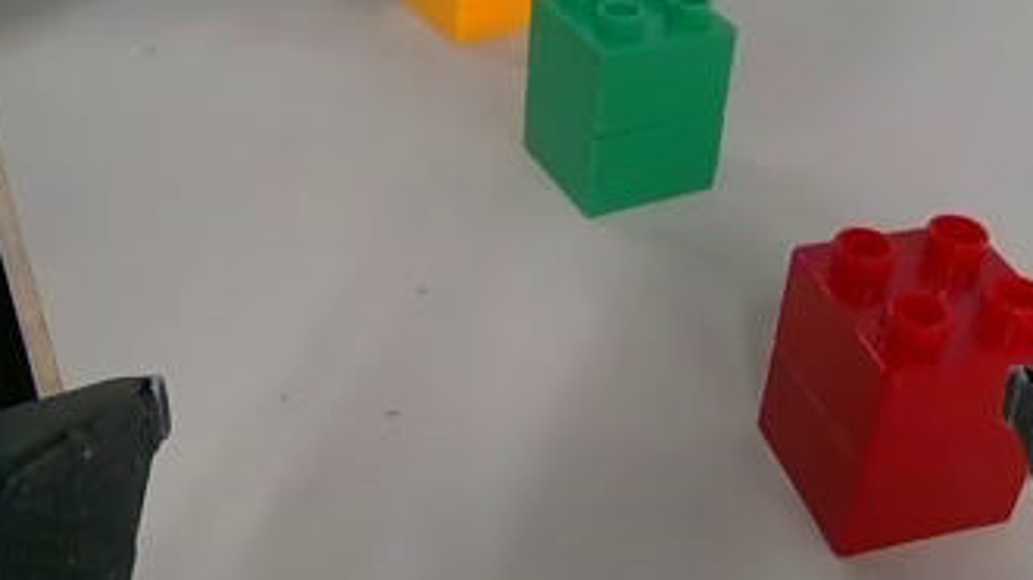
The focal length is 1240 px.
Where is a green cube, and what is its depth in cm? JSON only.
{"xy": [628, 51], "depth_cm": 23.8}
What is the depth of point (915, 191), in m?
0.270
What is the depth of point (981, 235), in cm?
18.5
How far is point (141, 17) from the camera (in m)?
0.320
